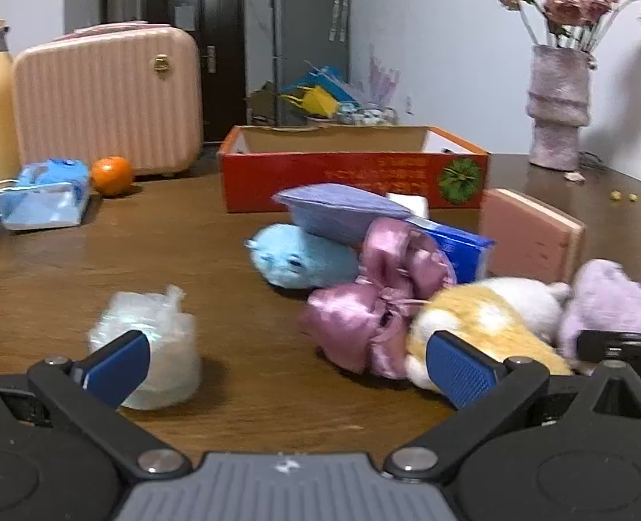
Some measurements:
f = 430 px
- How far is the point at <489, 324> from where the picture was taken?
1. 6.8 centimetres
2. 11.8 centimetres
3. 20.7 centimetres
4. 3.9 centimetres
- 3
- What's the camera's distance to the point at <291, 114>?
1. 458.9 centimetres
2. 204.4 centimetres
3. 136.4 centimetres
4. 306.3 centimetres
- 4
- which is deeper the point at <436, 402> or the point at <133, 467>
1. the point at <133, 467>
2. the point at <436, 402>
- 2
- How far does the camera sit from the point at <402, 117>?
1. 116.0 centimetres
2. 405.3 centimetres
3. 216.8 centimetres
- 3
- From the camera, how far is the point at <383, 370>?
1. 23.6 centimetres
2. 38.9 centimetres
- 1
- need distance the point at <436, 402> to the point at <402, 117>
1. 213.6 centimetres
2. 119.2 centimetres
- 1
